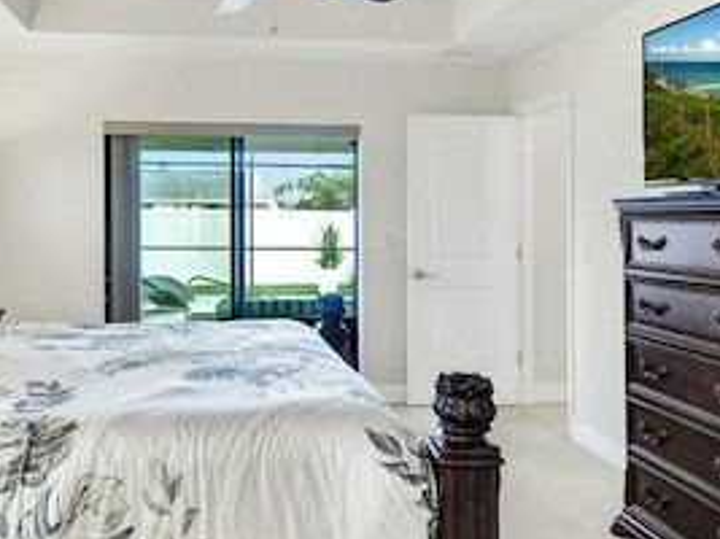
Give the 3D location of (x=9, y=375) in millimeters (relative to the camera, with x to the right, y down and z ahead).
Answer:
(-1075, 326, 2347)

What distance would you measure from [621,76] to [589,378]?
5.40 ft

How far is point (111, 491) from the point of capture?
179 cm

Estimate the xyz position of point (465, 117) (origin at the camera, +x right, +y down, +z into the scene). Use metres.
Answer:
(0.67, -1.02, 5.41)

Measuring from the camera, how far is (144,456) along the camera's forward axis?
1826 mm

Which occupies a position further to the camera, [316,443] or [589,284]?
[589,284]

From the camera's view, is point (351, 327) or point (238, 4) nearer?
point (238, 4)

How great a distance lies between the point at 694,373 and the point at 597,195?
69.4 inches

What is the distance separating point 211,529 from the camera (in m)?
1.84

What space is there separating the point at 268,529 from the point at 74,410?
56 centimetres

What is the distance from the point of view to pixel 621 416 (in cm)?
433

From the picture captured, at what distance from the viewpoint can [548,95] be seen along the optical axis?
5.04m

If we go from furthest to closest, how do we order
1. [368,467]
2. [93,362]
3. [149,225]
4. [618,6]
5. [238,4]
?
1. [149,225]
2. [618,6]
3. [238,4]
4. [93,362]
5. [368,467]

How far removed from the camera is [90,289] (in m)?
5.04

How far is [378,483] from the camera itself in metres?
1.88

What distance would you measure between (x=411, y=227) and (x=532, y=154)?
3.64 feet

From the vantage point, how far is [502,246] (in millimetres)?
5477

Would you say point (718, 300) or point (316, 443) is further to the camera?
point (718, 300)

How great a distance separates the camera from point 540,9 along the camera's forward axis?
164 inches

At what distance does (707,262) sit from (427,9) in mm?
2674

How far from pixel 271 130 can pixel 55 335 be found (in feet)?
8.12

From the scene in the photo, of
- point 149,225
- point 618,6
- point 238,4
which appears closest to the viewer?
point 238,4

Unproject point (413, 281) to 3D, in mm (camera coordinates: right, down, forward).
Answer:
(326, 73, 5385)
